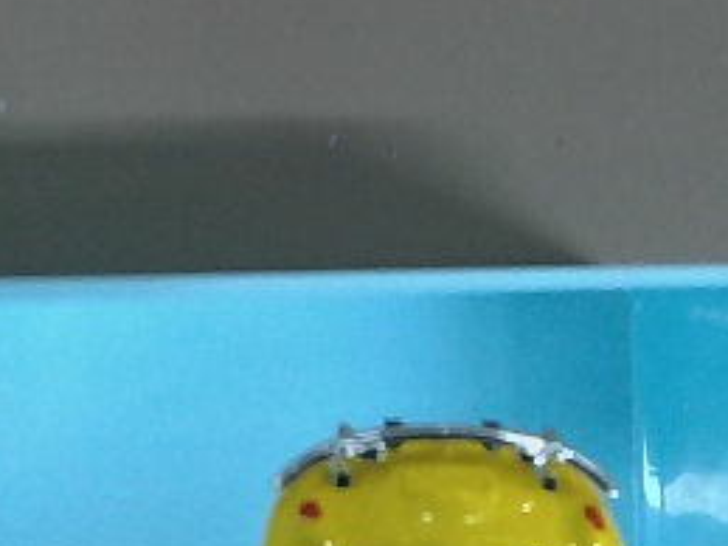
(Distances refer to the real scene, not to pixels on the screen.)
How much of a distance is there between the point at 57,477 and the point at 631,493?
6.58 inches

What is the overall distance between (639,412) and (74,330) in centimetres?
16.6

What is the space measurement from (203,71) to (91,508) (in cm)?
13.0

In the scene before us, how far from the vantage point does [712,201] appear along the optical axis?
1.290 feet

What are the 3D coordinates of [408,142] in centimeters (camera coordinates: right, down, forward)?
(1.3, -3.9, 38.5)

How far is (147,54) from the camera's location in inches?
14.86

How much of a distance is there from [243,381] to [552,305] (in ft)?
0.306

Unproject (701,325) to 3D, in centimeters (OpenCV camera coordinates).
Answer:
(9.0, 1.3, 35.3)

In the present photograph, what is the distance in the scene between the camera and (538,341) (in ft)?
1.273

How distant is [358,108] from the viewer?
38.3cm

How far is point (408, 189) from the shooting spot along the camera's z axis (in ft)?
1.267

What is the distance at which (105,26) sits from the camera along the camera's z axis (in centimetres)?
37.6

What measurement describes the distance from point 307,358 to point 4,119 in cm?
11.3

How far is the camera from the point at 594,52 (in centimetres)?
38.8

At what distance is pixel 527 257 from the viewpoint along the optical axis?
39.0 centimetres

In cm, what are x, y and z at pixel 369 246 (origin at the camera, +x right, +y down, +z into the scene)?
(0.2, -0.8, 38.7)

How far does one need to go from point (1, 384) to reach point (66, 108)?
0.268 ft

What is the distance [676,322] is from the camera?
0.368m
